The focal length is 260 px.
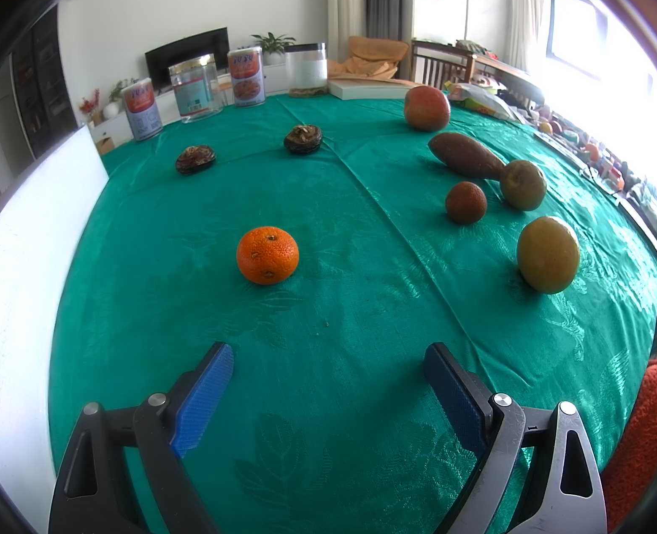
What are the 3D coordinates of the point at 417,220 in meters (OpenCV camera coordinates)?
(0.064, -0.034, 0.178)

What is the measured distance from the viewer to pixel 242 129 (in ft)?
1.03

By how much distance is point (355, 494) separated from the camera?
7.4 cm

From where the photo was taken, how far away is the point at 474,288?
0.454 ft

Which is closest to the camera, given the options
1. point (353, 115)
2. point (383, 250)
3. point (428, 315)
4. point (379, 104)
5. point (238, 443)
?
point (238, 443)

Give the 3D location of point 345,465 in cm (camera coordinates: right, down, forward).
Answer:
(0.7, 8.0, 8.3)

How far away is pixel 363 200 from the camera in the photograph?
0.632 feet

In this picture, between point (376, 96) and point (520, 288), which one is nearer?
point (520, 288)

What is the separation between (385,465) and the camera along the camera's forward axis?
82 millimetres

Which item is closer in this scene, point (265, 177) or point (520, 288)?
point (520, 288)

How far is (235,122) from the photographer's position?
1.136 ft

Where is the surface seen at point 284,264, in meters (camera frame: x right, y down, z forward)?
(-0.022, -0.001, 0.132)

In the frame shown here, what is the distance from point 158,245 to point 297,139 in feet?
0.53

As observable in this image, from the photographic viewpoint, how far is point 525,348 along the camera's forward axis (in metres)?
0.11

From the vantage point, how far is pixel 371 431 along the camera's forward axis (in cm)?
9.3

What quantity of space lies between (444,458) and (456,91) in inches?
24.42

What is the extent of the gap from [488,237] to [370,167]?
122mm

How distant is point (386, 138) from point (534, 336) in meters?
0.26

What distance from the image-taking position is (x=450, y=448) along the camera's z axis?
0.275 ft

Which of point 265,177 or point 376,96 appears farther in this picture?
point 376,96

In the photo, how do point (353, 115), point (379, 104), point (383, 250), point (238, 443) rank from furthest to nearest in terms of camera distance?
1. point (379, 104)
2. point (353, 115)
3. point (383, 250)
4. point (238, 443)

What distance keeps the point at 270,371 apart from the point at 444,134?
25.2 cm

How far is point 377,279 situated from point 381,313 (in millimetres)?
22
